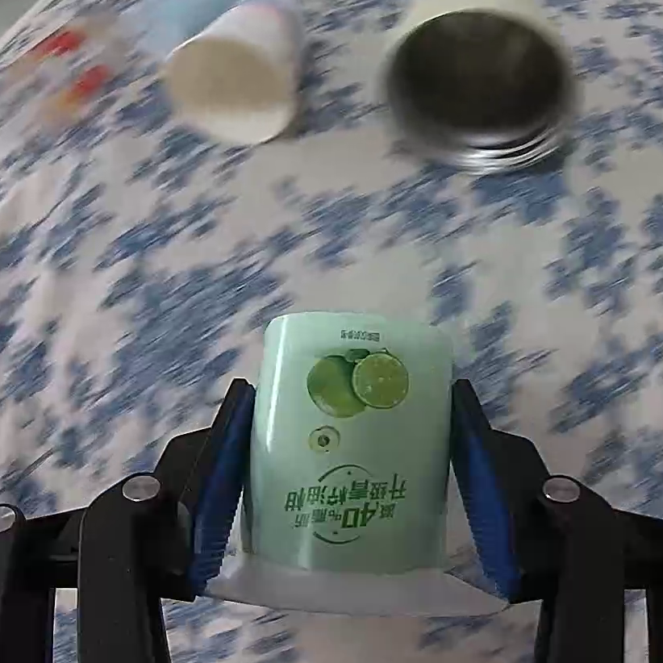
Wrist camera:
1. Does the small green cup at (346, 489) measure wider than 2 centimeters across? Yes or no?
Yes
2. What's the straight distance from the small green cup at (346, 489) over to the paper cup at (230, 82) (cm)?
22 centimeters
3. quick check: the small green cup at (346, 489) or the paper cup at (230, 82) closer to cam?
The small green cup is closest.
